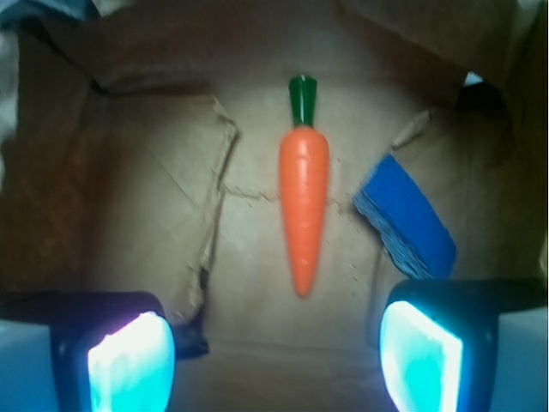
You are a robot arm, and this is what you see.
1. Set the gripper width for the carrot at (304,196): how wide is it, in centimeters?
2.8 centimeters
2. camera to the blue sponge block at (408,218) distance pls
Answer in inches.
5.8 inches
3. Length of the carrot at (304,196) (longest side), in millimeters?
130 millimeters
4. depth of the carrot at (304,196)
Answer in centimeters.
15.8 centimeters
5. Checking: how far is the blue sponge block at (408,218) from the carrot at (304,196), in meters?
0.056 meters
